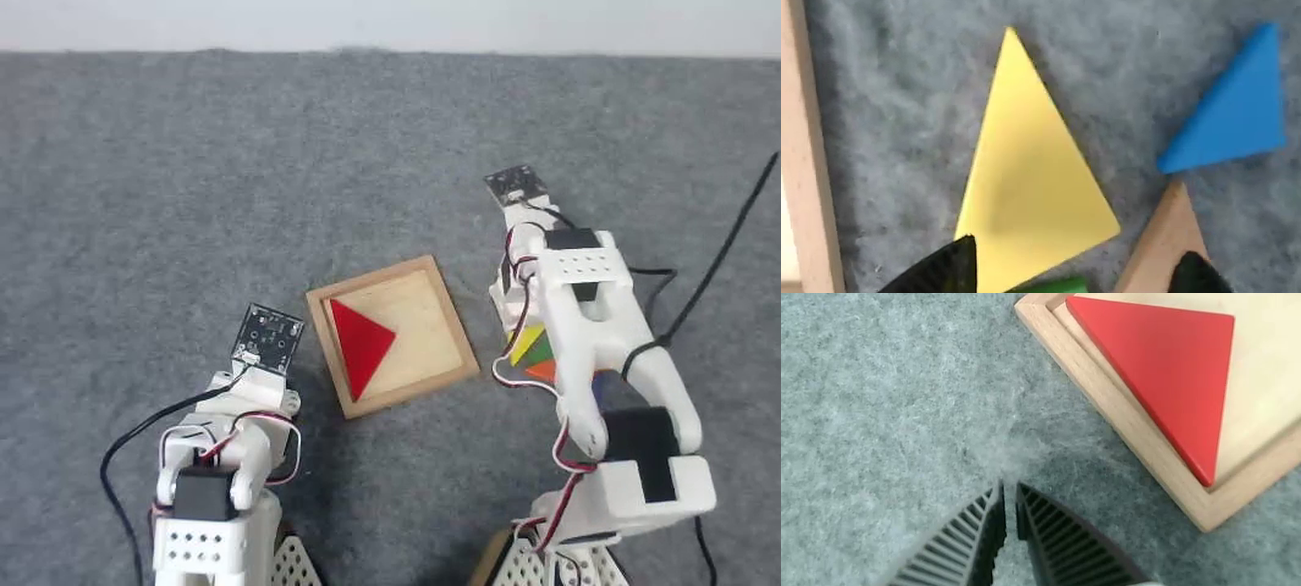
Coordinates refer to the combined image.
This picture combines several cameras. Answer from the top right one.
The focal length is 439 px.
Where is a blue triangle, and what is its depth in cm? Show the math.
Pixel: (1234, 113)
Opposite edges: (1208, 90), (1281, 146)
Size in pixels = √((1281 - 1208)² + (146 - 90)²) = 92 px
Actual size ≈ 2.5 cm
Distance = focal length × actual size / size in pixels = 439 × 2.5 / 92 = 11.9 cm
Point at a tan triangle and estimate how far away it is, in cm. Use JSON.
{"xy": [1161, 256], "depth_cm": 13.6}
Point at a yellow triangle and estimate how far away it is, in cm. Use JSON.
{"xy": [1031, 172], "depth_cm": 12.9}
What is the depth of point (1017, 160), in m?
0.128
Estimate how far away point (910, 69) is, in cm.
12.5
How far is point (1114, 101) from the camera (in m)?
0.129
